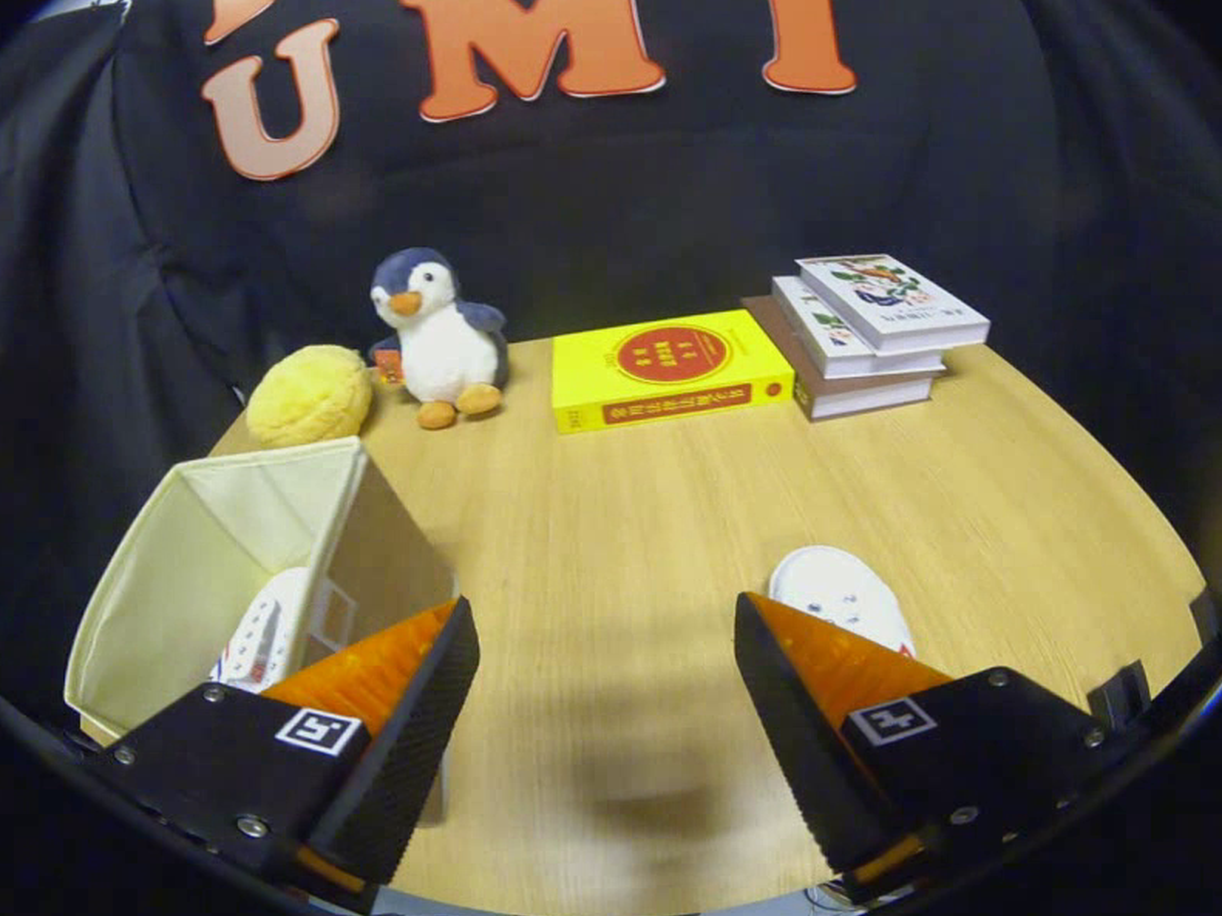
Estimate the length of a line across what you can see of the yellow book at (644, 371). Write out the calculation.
Real size ≈ 25.7 cm
Edge pixels: (552, 386), (778, 351)
Size in pixels = √((778 - 552)² + (386 - 351)²) = 229 px
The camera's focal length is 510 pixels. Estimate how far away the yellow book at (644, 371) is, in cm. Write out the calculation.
Depth = focal length · real size / size in pixels = 510 · 25.7 / 229 = 57.2 cm
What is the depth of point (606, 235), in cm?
74.2
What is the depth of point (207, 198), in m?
0.672
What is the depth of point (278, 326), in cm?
86.6
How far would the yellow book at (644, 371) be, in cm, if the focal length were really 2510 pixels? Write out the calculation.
Depth = focal length · real size / size in pixels = 2510 · 25.7 / 229 = 281.7 cm
